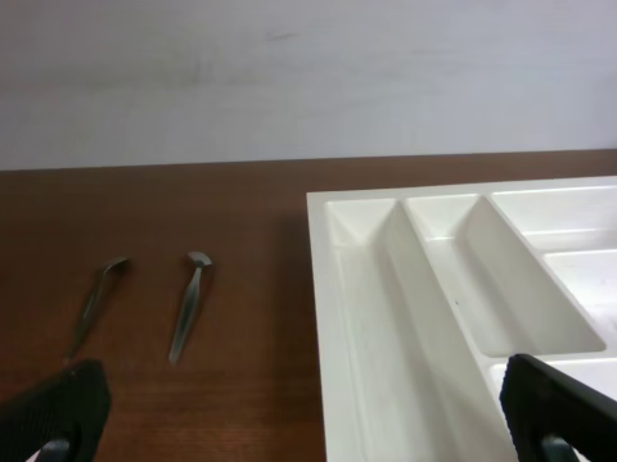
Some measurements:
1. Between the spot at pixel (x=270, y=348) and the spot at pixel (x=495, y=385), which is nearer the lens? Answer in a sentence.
The spot at pixel (x=495, y=385) is closer to the camera.
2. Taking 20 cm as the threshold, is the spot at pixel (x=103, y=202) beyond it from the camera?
Yes
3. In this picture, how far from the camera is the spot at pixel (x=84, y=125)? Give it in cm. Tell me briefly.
Looks like 59.7 cm.
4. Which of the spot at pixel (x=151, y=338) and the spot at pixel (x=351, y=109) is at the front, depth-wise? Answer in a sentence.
That's the spot at pixel (x=151, y=338).
